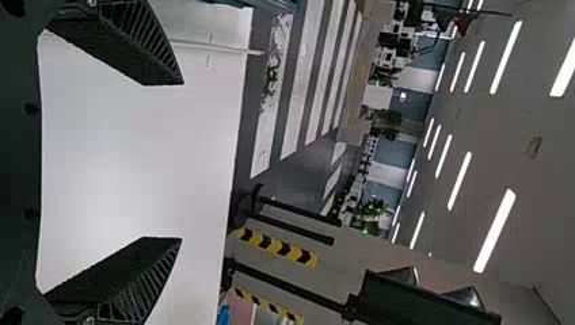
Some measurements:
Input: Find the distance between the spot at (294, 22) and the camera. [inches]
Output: I'd say 108.2 in.
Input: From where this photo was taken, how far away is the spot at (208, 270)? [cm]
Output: That's 73.5 cm.
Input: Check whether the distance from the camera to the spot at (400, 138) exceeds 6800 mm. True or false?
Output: True.
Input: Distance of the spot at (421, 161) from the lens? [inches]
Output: 456.9 in from the camera.
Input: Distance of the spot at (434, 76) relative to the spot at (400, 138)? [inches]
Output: They're about 125.8 in apart.
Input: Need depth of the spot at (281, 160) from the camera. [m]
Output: Close to 3.454 m.
